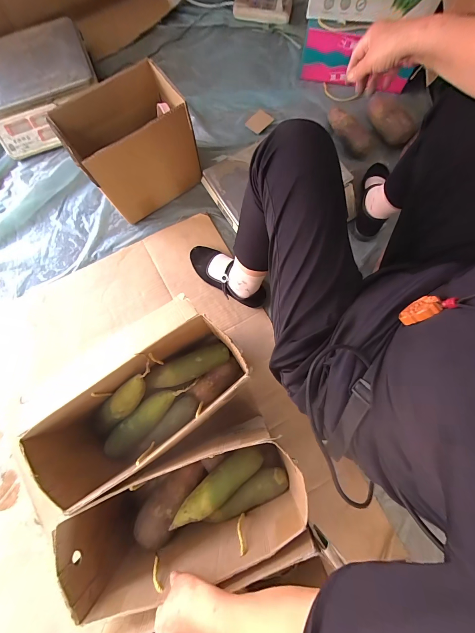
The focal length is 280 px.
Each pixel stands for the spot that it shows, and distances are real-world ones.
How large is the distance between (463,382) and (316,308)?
0.698ft

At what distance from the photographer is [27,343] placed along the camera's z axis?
0.752 m

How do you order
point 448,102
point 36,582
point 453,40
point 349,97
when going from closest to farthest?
point 453,40, point 448,102, point 36,582, point 349,97

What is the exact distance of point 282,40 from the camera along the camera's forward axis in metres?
0.933

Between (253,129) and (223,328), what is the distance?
640mm

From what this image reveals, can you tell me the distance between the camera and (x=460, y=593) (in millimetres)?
138

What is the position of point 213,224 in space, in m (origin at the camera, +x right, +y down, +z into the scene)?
(-0.069, -0.270, 0.807)

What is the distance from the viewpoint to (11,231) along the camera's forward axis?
82.2 centimetres

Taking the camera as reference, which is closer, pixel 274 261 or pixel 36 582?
pixel 274 261

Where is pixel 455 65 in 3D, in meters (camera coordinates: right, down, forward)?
(0.263, -0.303, 0.323)

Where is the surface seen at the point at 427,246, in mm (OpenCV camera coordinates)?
(298, -110, 426)

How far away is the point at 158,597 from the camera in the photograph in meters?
0.424

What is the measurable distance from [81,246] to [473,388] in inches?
36.08

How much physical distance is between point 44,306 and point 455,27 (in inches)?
37.50

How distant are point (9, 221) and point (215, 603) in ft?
3.219

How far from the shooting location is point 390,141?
83.2 cm

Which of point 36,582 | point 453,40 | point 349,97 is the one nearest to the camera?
point 453,40

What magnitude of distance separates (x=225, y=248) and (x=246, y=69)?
26.31 inches

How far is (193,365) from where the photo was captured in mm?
614

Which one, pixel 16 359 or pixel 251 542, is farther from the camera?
pixel 16 359

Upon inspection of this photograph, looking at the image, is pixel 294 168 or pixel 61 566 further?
pixel 61 566

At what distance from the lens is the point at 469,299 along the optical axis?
0.212m

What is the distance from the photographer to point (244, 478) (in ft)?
1.835
